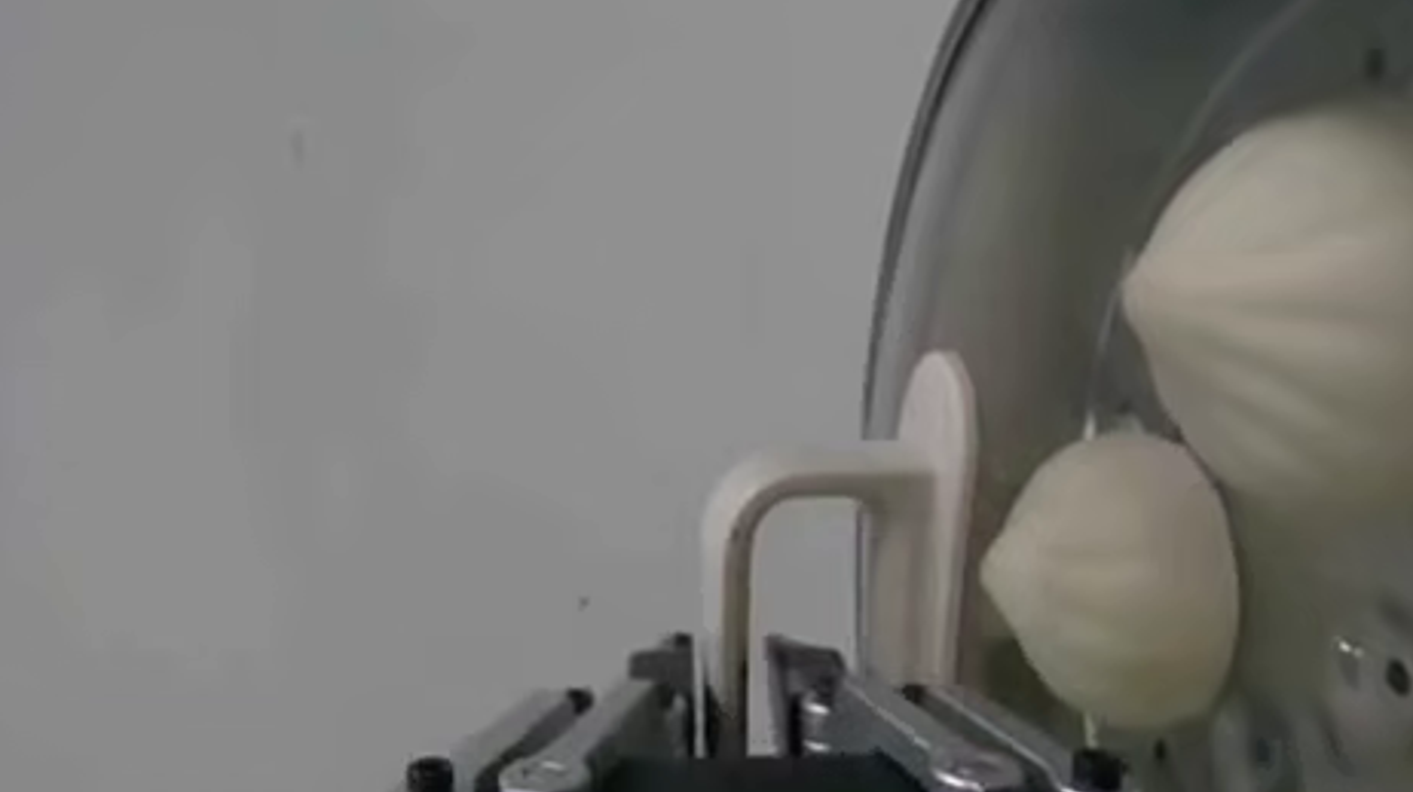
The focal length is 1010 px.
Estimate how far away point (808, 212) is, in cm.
49.1
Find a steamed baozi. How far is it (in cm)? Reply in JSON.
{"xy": [1347, 285], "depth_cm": 15.9}
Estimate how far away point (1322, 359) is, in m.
0.163
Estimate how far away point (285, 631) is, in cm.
51.0
